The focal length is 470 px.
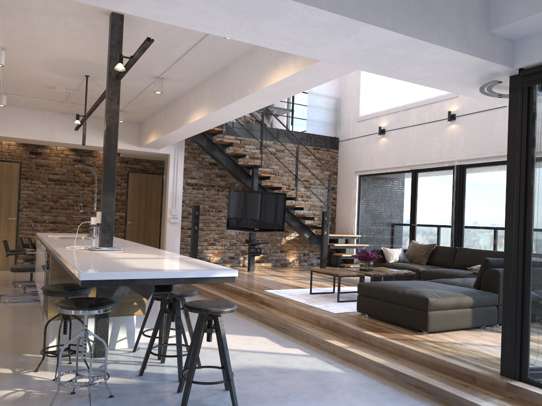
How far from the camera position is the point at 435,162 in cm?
825

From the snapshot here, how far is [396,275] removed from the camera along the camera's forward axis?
6239mm

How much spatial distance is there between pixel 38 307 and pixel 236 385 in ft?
11.5

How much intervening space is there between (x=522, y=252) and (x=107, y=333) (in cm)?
320

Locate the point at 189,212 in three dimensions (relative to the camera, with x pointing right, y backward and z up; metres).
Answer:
(-1.58, -9.08, -0.05)

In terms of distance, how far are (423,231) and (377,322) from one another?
4.30 metres

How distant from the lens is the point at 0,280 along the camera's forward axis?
7734 mm

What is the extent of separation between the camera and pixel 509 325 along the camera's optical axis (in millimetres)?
3150

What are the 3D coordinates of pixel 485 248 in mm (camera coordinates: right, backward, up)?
(3412, -7462, -605)

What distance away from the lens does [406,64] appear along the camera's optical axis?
3088mm

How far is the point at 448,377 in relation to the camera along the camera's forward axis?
3.42m

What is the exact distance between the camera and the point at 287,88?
4365mm

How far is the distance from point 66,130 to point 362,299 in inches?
231

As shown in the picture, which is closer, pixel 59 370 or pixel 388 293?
pixel 59 370

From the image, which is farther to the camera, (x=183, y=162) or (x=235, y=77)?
(x=183, y=162)

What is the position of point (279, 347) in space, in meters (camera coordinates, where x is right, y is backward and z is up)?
(0.08, -4.40, -1.29)

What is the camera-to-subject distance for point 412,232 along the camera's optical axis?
8.79m

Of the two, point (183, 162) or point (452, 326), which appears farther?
point (183, 162)

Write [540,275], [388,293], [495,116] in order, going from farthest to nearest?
[495,116]
[388,293]
[540,275]

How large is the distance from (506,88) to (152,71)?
3.76 meters

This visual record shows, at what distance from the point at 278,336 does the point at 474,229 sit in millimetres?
4423

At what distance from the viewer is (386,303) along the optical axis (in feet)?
15.4

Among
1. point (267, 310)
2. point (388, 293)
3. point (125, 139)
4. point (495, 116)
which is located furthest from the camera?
point (125, 139)
